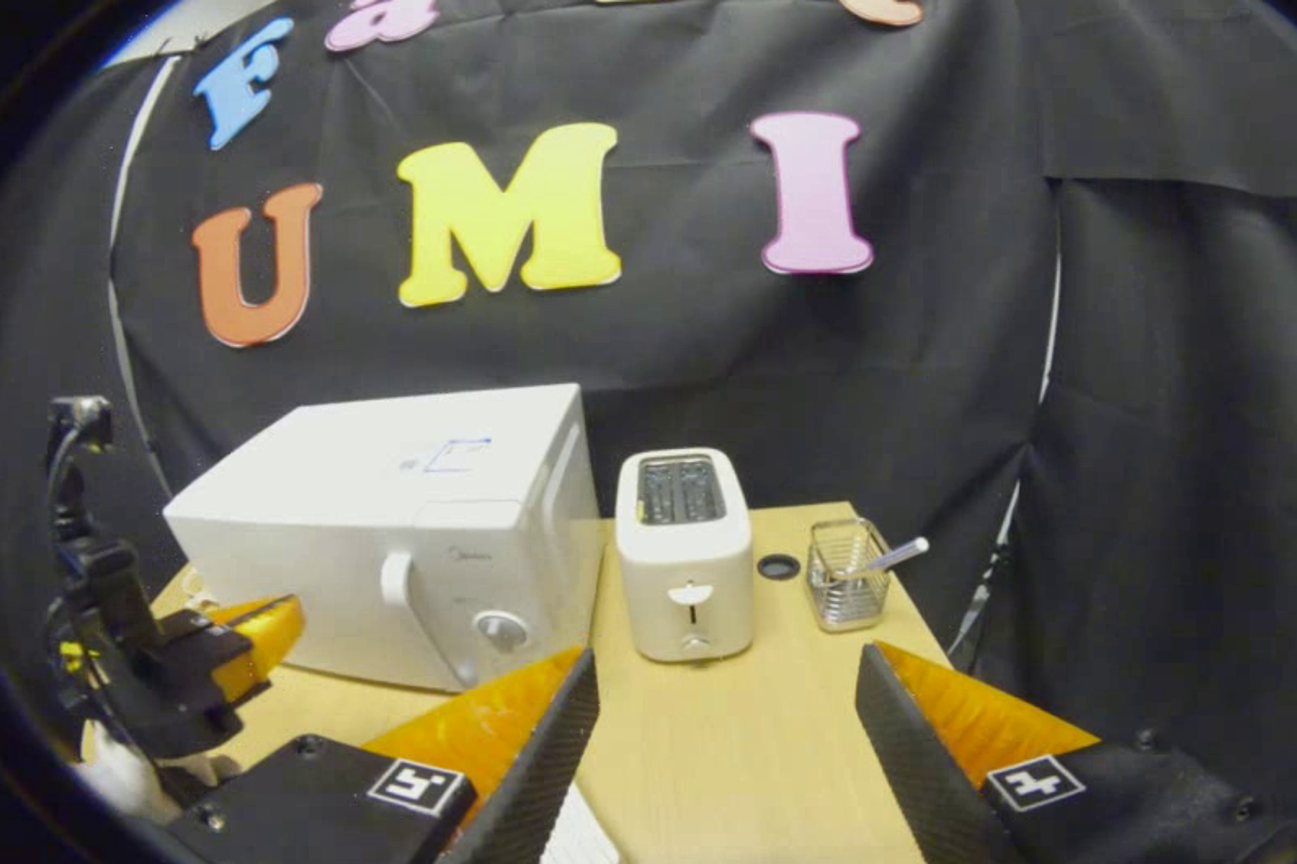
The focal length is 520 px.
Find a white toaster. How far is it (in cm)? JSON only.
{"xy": [681, 520], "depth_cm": 49.3}
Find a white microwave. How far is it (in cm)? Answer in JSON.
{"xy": [399, 508], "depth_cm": 34.2}
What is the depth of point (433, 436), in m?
0.468
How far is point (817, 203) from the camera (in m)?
0.722
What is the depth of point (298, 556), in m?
0.334
